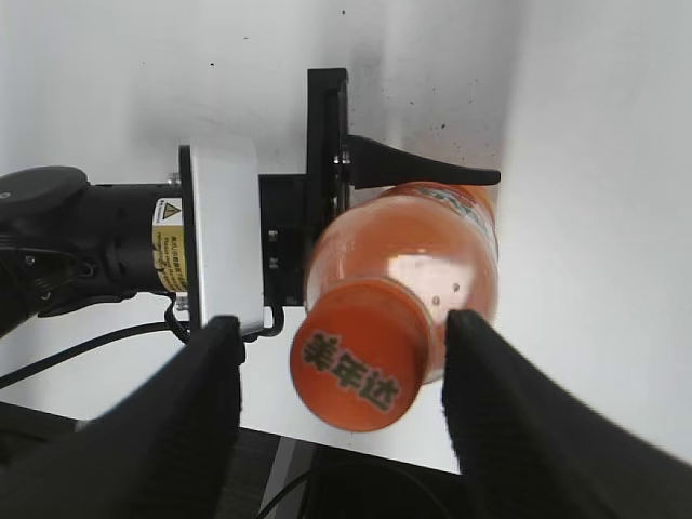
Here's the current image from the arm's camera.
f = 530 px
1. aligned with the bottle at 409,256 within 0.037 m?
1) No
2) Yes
2
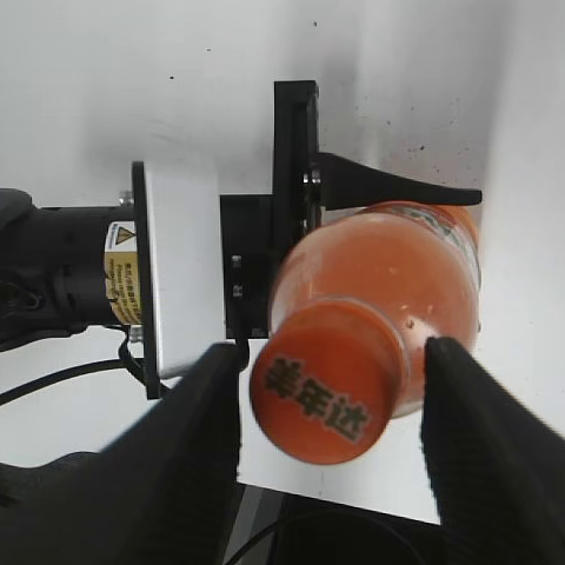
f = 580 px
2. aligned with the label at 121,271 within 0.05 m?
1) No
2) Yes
1
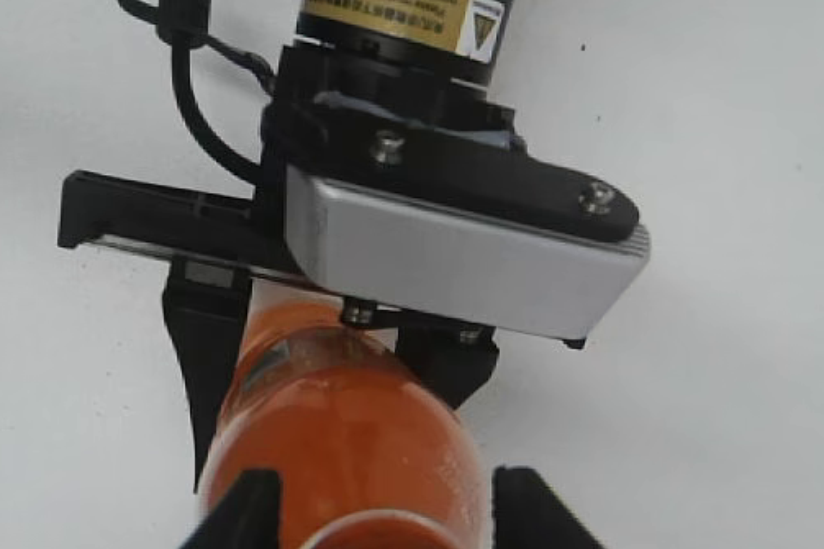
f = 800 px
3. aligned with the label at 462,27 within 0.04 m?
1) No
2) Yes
1
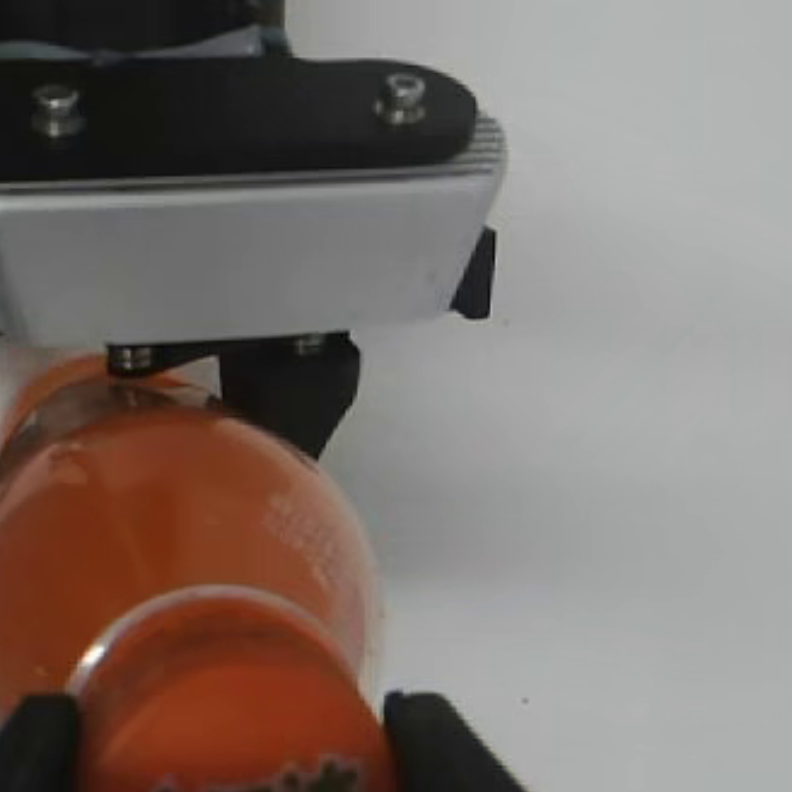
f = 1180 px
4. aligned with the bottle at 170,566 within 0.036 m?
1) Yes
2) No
1
